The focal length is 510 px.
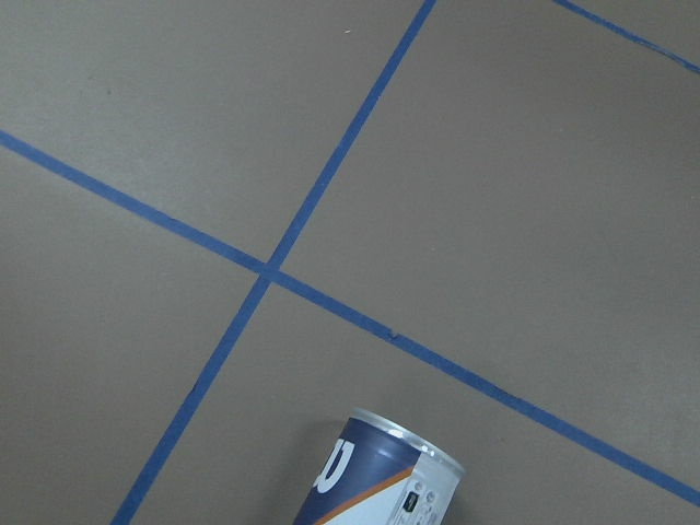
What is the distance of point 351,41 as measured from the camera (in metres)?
0.46

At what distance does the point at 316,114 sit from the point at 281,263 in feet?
0.45

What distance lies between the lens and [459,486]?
0.35 metres

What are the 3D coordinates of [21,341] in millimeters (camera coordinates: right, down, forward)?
(-218, 51, 335)

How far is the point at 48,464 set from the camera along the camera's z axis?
31.4cm

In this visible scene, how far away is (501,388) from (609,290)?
12.8 cm

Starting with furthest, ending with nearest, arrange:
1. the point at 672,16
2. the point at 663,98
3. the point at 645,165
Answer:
the point at 672,16 → the point at 663,98 → the point at 645,165

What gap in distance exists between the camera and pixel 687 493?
366 millimetres

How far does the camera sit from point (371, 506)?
0.27 m

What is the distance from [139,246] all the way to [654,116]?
47.4 centimetres

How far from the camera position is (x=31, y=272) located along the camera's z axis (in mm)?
350

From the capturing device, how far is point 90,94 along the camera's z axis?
40.2 cm

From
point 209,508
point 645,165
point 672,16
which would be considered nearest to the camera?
point 209,508

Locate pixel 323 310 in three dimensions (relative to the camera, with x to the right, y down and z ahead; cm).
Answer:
(-2.0, 3.3, 37.2)

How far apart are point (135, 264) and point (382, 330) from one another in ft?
0.60

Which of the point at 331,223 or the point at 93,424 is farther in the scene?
the point at 331,223

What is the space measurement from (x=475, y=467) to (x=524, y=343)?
0.10 metres

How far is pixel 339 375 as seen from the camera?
1.175ft

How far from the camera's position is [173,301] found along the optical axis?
35.8 centimetres

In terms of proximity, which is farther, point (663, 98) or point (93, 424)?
point (663, 98)

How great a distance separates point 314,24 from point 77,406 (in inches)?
14.33

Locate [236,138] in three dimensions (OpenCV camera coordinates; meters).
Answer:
(-0.091, -0.101, 0.407)

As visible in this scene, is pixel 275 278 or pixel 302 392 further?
pixel 275 278
